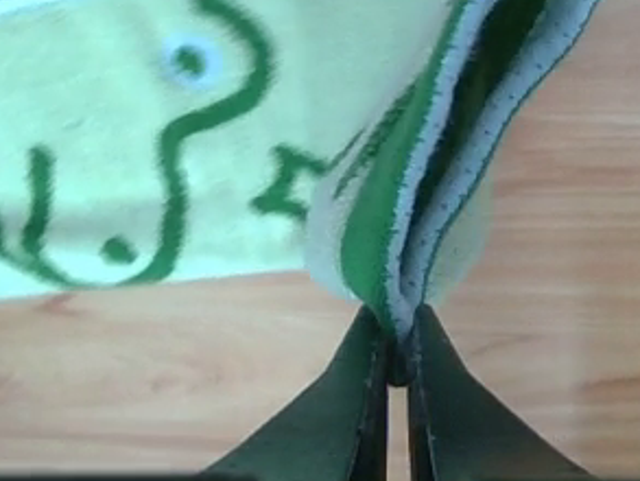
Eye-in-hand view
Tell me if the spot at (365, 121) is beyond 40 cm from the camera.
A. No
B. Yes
A
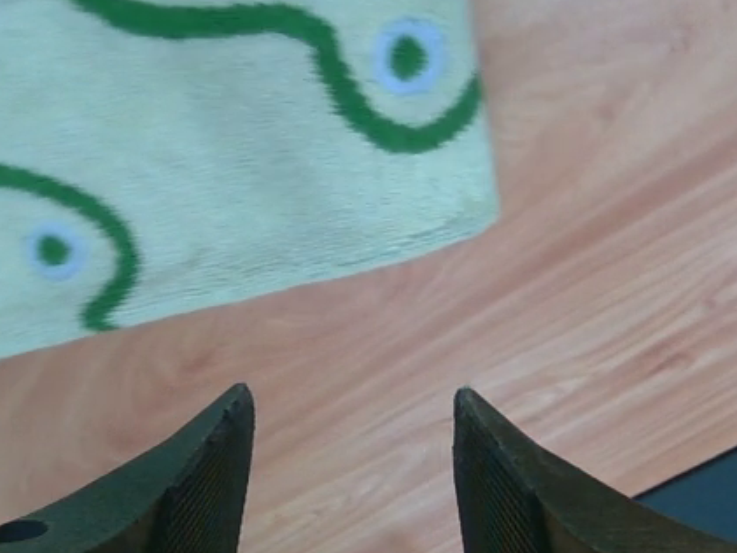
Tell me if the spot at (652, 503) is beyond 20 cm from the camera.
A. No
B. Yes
B
